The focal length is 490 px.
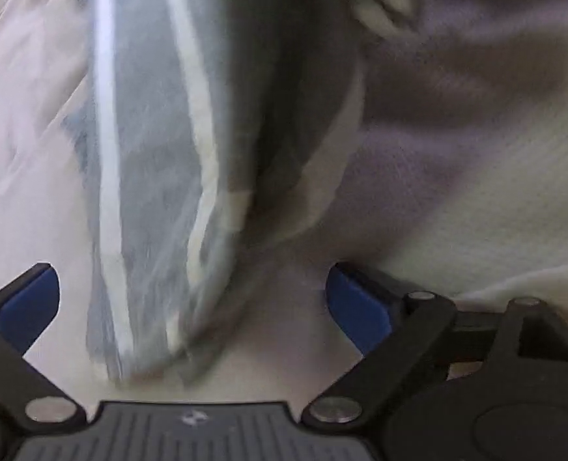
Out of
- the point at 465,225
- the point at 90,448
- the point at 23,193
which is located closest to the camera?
the point at 90,448

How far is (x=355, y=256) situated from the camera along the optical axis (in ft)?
0.438

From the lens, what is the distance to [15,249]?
1.076ft

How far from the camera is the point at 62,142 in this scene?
29.3cm

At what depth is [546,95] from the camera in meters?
0.097

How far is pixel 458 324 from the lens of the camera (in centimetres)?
9.4

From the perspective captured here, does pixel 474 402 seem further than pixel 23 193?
No

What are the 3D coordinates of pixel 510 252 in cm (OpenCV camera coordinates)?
(5.1, 0.6, 10.2)

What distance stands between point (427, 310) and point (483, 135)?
0.043 metres

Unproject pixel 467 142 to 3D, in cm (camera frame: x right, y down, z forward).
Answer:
(4.5, -2.0, 11.1)

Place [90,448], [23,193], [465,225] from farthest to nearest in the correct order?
1. [23,193]
2. [465,225]
3. [90,448]

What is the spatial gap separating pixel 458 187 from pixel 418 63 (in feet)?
0.116

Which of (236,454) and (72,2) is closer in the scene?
(236,454)

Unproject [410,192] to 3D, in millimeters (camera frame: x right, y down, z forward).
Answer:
(32, -9, 121)

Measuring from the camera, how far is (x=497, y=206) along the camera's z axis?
10.4 cm

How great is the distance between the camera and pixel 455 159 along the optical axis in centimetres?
11.3

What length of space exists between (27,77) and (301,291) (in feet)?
1.263

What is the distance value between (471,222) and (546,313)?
0.029 metres

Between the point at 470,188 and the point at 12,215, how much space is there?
1.156ft

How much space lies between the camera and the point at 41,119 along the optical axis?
0.341m

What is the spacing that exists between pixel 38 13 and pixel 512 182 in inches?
19.19

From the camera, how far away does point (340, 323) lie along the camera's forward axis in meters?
0.127

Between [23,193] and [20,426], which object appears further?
[23,193]
